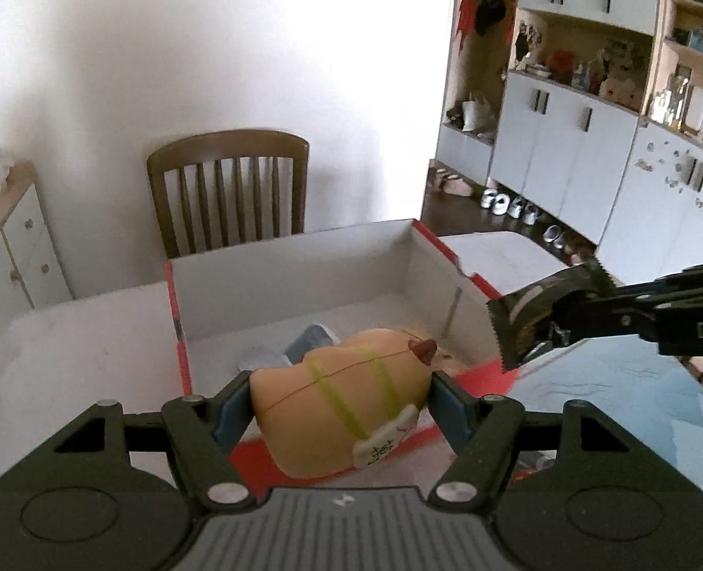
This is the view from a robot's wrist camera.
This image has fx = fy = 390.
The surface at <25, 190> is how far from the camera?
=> 70.3 cm
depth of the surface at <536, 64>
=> 218.0 cm
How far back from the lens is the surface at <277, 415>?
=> 12.2 cm
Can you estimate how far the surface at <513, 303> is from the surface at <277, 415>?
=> 14.5 cm
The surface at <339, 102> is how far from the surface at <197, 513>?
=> 120.1 cm
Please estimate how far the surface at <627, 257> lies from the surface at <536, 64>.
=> 146.0 cm
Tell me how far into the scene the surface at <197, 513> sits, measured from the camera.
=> 5.4 cm
